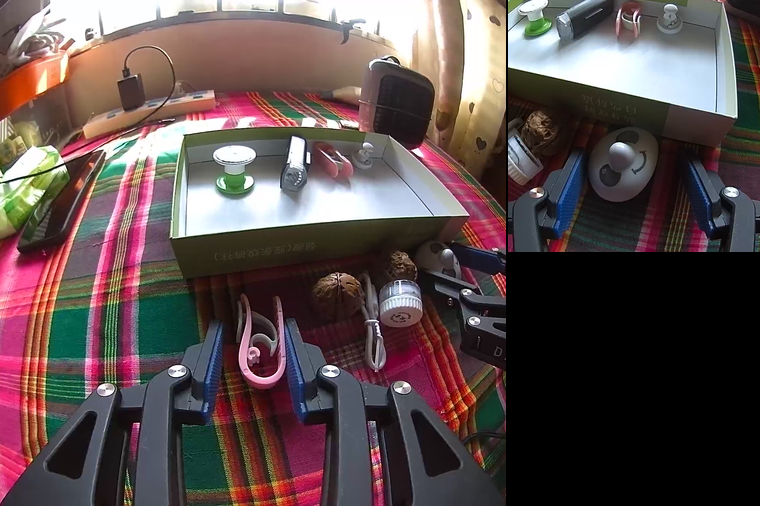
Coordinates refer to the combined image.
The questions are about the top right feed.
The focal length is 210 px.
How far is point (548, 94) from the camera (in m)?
0.129
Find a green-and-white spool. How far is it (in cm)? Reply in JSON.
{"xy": [535, 16], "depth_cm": 19.0}
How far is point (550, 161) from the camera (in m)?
0.122
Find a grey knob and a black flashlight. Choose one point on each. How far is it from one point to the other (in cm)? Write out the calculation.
Grey knob: at (623, 163), depth ≈ 9.9 cm
Black flashlight: at (584, 16), depth ≈ 18.7 cm
Difference across the image ≈ 11.8 cm
Depth difference = 18.7 - 9.9 = 8.8 cm
Distance = sqrt(difference across the image^2 + depth difference^2) = sqrt(11.8^2 + 8.8^2) = 14.7 cm
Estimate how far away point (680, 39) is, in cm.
19.5
